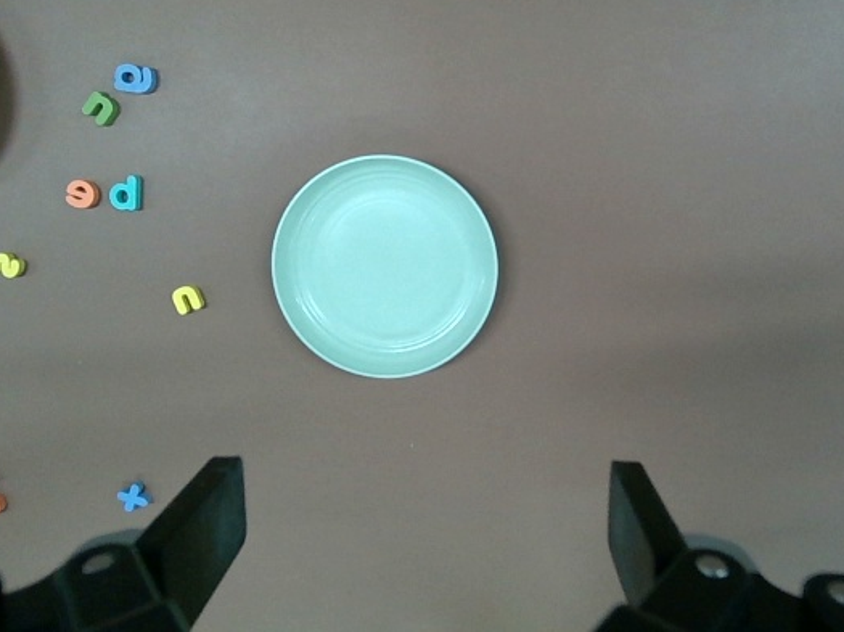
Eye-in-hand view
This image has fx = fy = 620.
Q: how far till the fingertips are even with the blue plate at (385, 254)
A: Approx. 0.404 m.
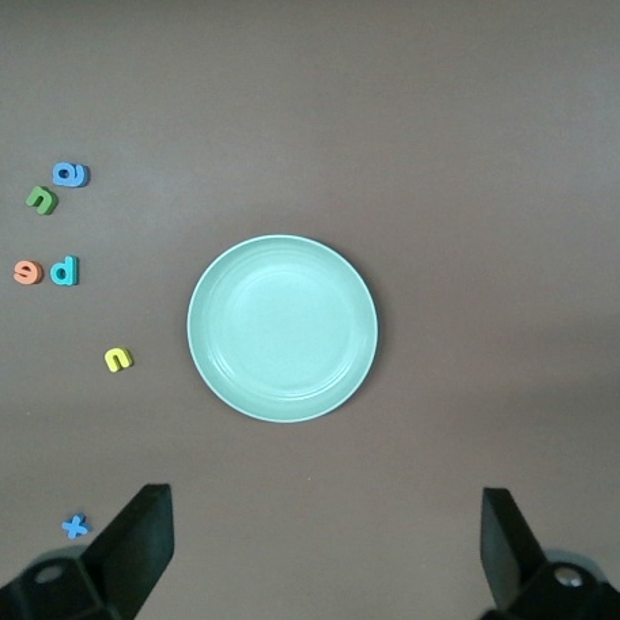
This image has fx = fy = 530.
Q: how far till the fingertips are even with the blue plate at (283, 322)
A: Approx. 0.406 m.
